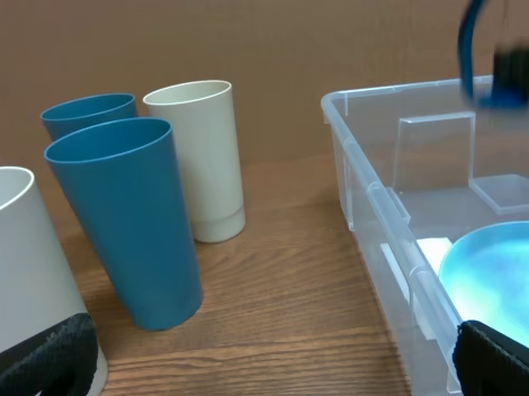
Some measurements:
> If the blue cup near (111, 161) were slid sideways to the farther side edge of the photo, which edge would it reach, left or right?
right
> Compared with the right side of the image, does the left side show less or more of the blue cup?
more
> Where should a robot be, left or right of the container near (437, 158), to push it away from the side edge of the picture it's nearest?
right
